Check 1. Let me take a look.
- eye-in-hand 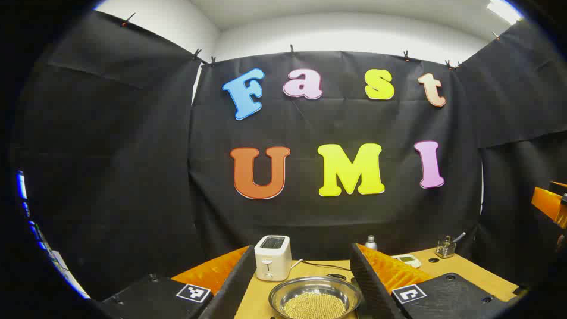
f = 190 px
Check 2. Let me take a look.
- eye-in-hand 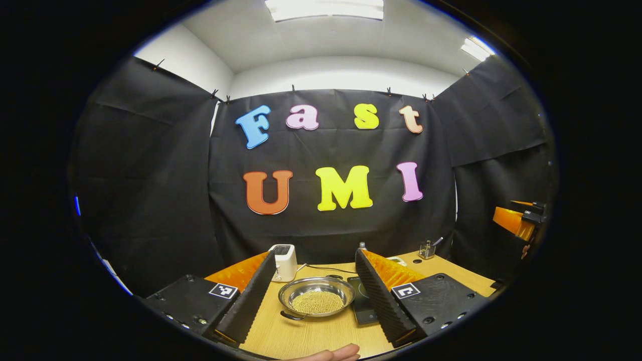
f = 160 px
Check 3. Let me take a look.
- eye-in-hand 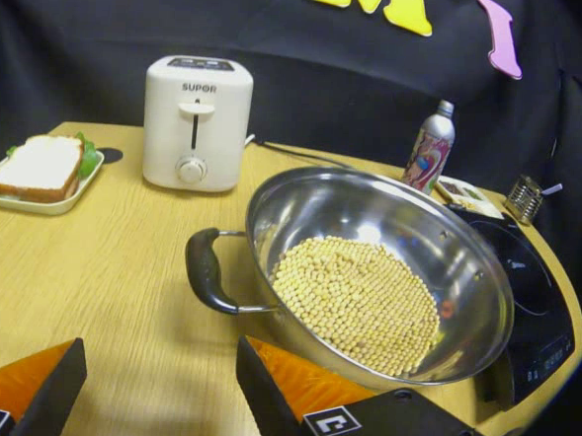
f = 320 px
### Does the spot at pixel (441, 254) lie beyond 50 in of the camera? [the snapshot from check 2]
no

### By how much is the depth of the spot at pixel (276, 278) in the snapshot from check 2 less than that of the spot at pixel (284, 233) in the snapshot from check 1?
13.0 in

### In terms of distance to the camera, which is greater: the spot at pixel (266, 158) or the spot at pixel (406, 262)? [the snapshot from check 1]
the spot at pixel (266, 158)

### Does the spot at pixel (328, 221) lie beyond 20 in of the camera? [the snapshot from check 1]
yes

